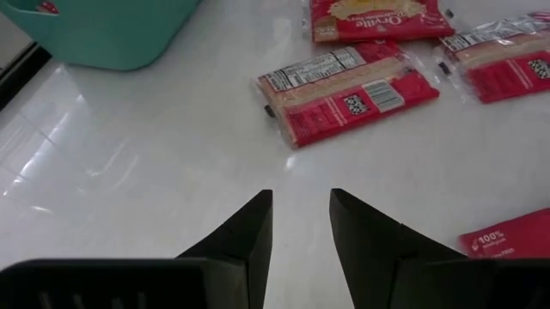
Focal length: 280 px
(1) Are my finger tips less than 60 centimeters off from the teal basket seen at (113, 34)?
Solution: Yep.
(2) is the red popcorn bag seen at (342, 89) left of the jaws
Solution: Nope.
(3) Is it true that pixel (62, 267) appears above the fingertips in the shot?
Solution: Nope.
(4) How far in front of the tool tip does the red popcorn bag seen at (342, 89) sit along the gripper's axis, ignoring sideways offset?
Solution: 19.2 centimeters.
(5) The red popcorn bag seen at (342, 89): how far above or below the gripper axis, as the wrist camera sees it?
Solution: 2.4 centimeters up.
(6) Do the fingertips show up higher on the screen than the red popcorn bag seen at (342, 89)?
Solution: Nope.
